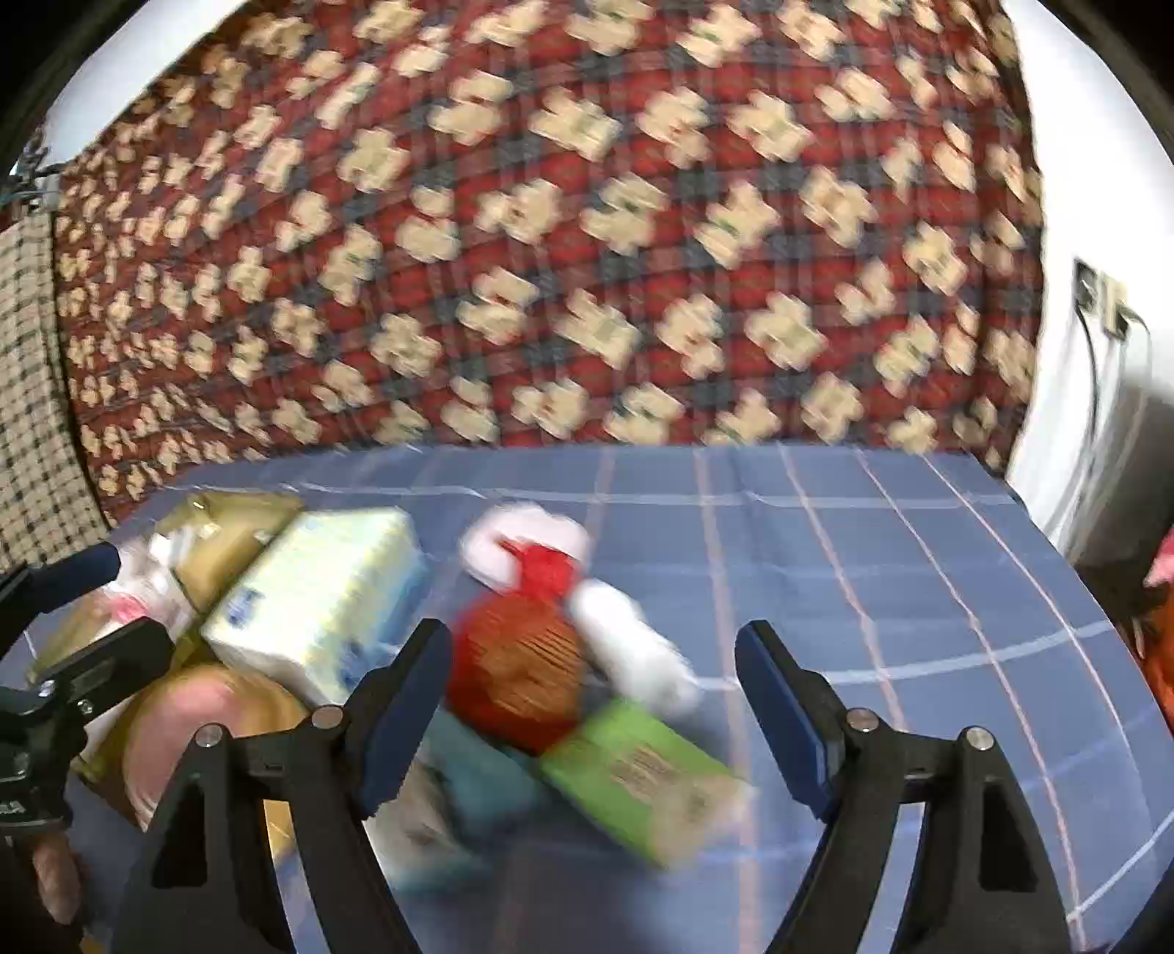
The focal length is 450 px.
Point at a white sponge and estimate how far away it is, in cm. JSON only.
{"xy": [642, 664], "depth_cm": 19.3}
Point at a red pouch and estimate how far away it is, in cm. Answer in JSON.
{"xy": [515, 680], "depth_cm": 17.4}
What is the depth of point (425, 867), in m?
0.118
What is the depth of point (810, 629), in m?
0.235
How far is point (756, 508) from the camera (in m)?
0.350
